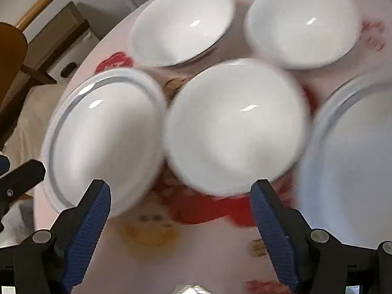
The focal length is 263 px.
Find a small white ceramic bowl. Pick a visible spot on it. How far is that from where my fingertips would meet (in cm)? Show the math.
Where the fingertips would meet: pixel (180, 187), depth: about 12.9 cm
Small white ceramic bowl: pixel (235, 125), depth: about 23.6 cm
Forward = object depth - fingertip depth = 23.6 - 12.9 = 10.7 cm
Right of the fingertips: about 5.1 cm
Down from the fingertips: about -2.7 cm
Total distance = sqrt(forward^2 + right^2 + down^2) = sqrt(10.7^2 + 5.1^2 + (-2.7)^2) = 12.2 cm
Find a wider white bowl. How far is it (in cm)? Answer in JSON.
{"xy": [184, 27], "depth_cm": 31.4}
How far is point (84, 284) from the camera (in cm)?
25.2
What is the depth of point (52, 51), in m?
1.078
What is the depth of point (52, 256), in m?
0.067
